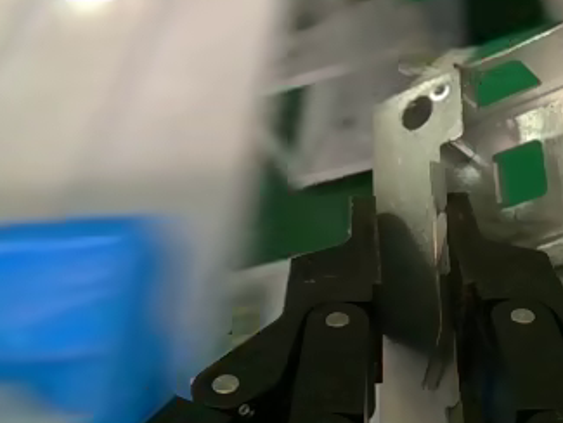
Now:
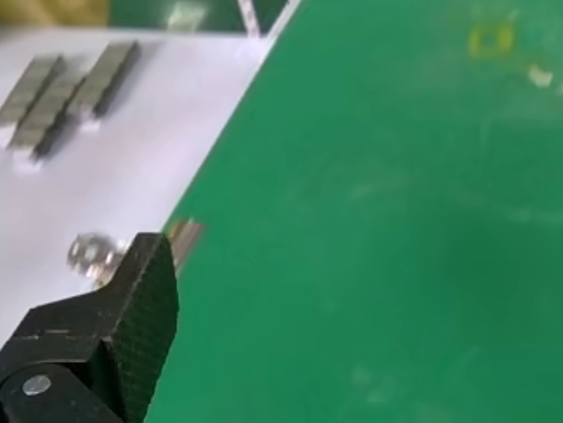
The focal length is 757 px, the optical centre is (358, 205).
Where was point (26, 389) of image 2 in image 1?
on the gripper
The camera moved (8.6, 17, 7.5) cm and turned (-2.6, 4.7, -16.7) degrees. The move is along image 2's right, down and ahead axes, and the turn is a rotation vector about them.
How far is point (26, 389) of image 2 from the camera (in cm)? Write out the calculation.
In image 1: it moves with the camera, so can't triangulate
Depth by eye ≈ 10.6 cm
